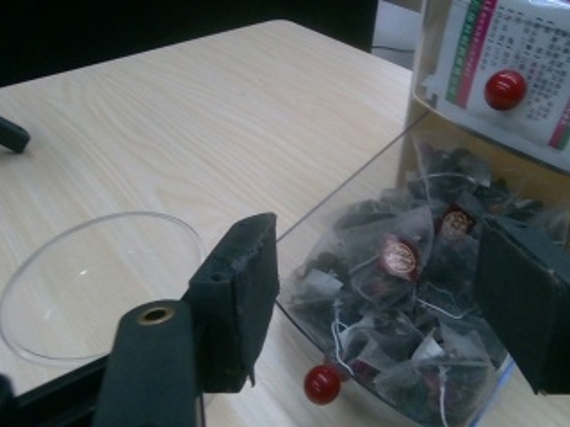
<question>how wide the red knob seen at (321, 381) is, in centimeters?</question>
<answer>I'd put it at 1.6 centimeters.</answer>
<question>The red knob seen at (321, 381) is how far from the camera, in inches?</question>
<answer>Somewhere near 6.9 inches.</answer>
